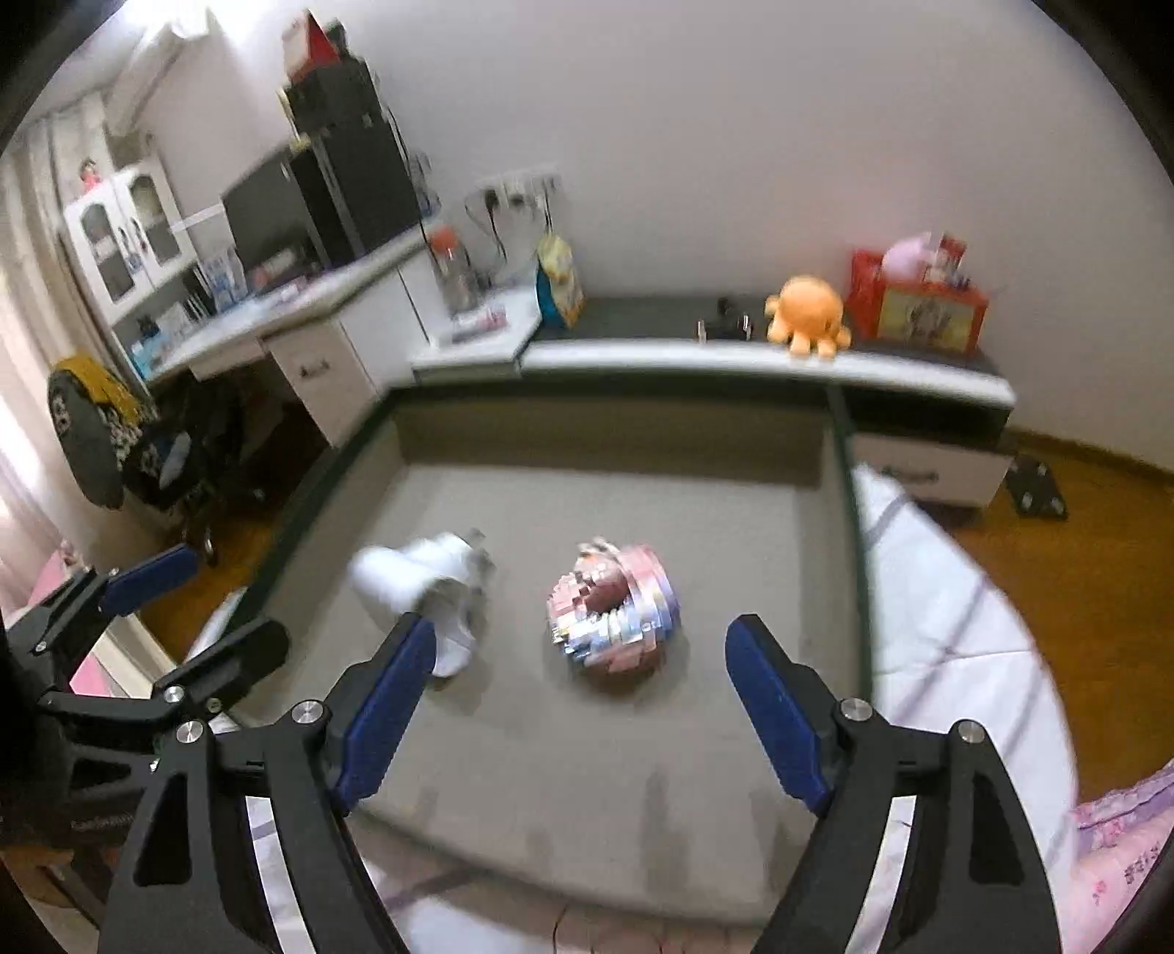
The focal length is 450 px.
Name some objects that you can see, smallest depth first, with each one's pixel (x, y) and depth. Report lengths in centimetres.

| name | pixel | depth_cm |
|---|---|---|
| gray tray | [660, 793] | 14.2 |
| colorful round object | [616, 610] | 17.4 |
| white plastic object | [439, 578] | 17.7 |
| red box | [940, 316] | 69.3 |
| orange octopus plush toy | [807, 312] | 76.0 |
| white cabinet | [322, 365] | 91.1 |
| white cabinet | [381, 323] | 94.0 |
| black computer monitor | [268, 213] | 96.8 |
| clear bottle | [457, 279] | 110.3 |

